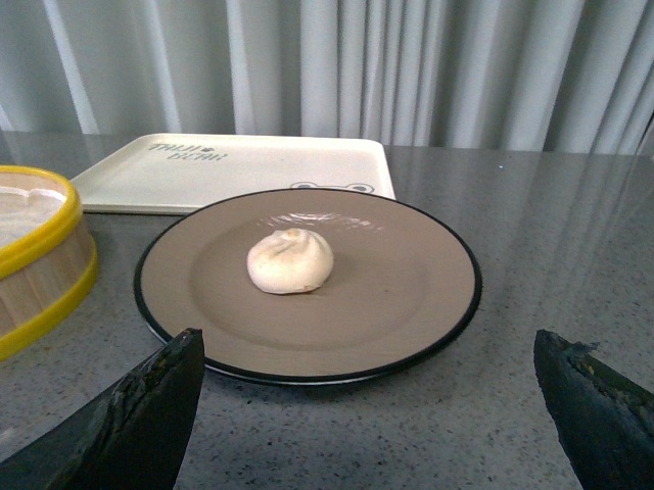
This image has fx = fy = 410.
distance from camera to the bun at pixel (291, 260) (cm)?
26
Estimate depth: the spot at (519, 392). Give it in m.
0.24
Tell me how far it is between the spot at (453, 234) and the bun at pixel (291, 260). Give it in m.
0.12
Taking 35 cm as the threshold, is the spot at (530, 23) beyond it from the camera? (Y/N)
Y
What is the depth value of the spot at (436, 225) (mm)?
314
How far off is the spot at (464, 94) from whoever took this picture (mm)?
641
